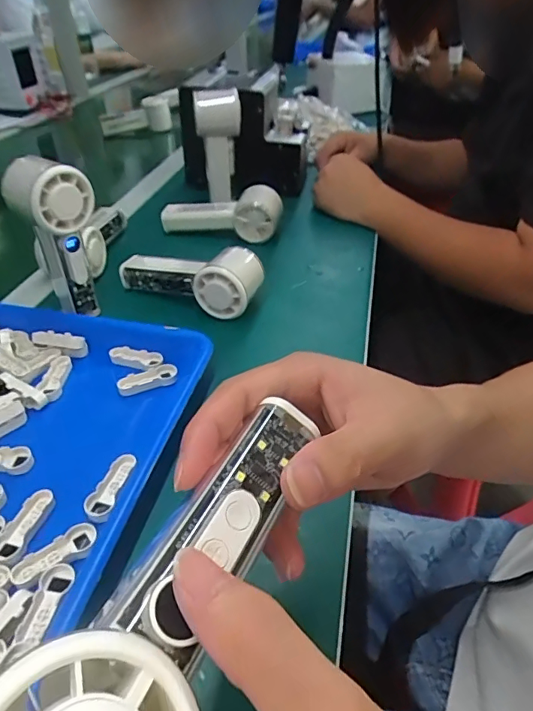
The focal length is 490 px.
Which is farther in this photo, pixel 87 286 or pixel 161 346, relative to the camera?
pixel 87 286

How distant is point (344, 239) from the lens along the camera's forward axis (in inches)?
25.50

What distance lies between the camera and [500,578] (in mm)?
435

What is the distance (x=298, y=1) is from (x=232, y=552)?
0.761m

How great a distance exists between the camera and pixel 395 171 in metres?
0.830

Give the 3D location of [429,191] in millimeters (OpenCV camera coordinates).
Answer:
(303, -305, 906)

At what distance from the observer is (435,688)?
0.400m

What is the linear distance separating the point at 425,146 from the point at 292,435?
81.8 cm

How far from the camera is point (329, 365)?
219mm

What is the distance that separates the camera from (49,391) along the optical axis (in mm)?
406

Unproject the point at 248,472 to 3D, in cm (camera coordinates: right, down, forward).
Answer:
(-0.7, 4.3, 17.9)

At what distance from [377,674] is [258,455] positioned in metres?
0.409

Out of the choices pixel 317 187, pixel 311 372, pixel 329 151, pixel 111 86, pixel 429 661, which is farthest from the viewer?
pixel 111 86

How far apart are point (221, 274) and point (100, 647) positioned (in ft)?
1.243

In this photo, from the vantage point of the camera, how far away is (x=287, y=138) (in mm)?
741

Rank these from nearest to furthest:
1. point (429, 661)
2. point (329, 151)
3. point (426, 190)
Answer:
1. point (429, 661)
2. point (329, 151)
3. point (426, 190)

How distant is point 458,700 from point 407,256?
50.3 centimetres

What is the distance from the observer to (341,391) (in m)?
0.213

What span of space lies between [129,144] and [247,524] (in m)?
1.118

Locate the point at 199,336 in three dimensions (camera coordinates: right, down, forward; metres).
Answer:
(-0.059, -0.017, 0.429)

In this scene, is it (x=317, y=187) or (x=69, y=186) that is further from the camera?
(x=317, y=187)

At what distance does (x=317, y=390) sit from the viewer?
0.699 feet

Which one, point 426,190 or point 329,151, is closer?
point 329,151
